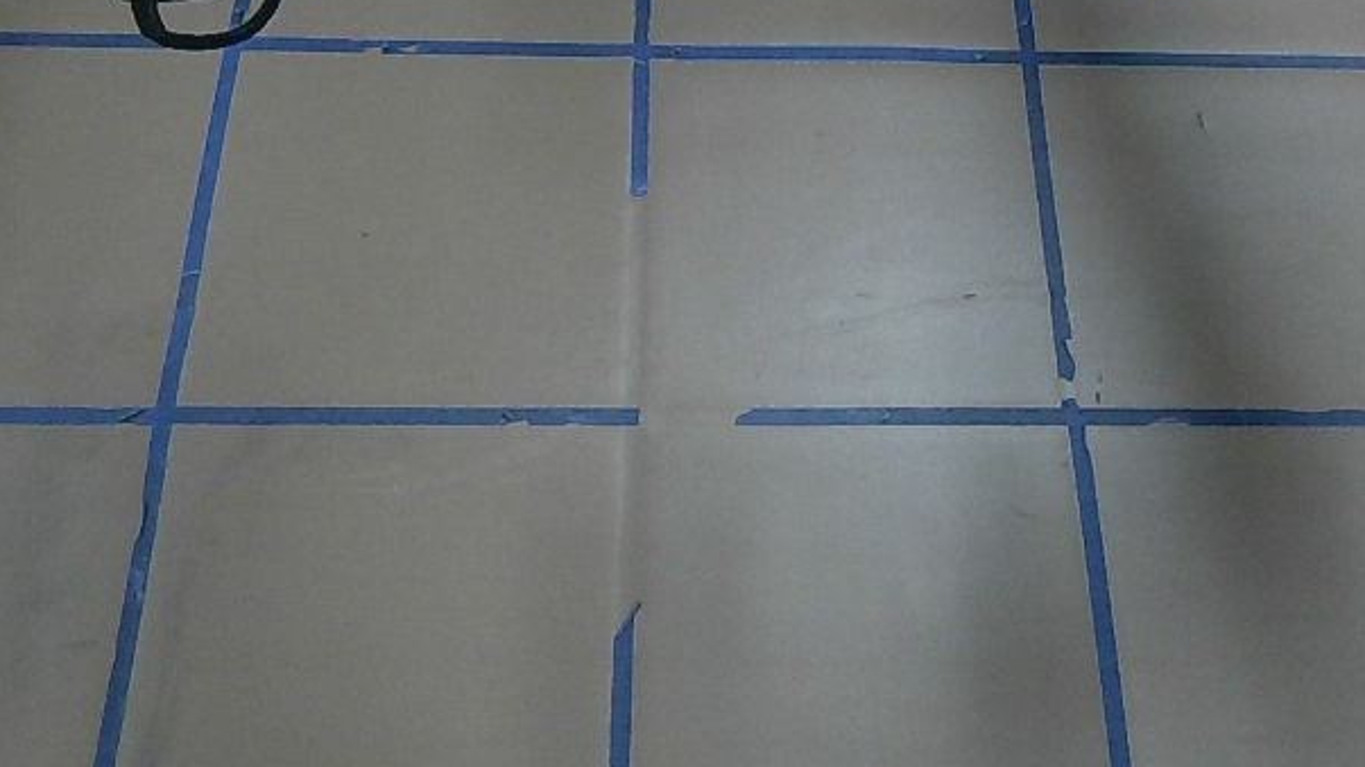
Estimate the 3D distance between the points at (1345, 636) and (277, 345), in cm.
58.7
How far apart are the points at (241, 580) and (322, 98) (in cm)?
29.0
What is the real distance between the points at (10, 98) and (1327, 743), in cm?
81.2
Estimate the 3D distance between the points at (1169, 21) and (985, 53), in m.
0.120
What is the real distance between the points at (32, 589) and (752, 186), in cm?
43.5
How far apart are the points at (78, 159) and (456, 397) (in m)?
0.269
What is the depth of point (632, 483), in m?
0.833
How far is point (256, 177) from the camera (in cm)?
91.2
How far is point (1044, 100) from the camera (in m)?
0.964
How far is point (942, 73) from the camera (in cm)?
97.4
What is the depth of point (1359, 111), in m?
0.975
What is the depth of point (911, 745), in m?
0.771
